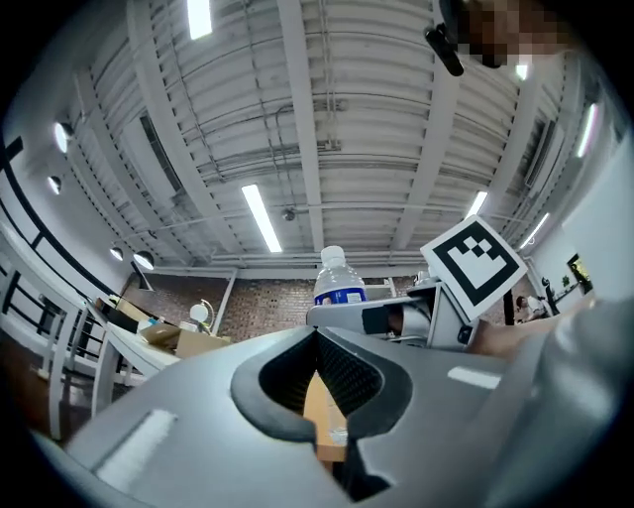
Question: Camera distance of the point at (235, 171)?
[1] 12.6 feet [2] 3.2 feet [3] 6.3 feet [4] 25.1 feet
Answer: [3]

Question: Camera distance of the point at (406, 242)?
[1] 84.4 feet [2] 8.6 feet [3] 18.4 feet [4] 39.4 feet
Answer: [2]

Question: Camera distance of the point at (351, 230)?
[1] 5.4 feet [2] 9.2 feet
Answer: [2]

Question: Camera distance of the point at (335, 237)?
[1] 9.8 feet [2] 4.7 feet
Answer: [1]

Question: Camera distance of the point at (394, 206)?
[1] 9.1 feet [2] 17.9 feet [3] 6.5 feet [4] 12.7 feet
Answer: [3]

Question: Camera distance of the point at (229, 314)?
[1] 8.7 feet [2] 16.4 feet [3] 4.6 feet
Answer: [1]

